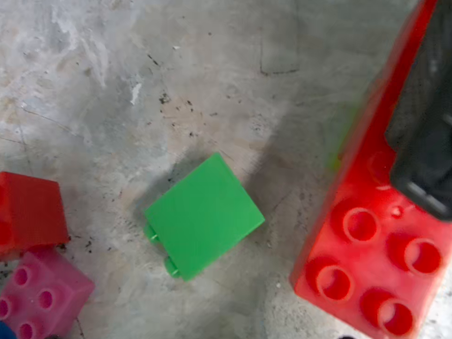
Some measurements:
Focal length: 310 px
If the green brick @ (203, 214) were pushed sideways until it fit snugly against the long red lego @ (371, 261), which way would it travel in the photo, right or left? -> right
If the green brick @ (203, 214) tows the long red lego @ (371, 261) behind it, which way is the pair heading in the image, left or right? -> left
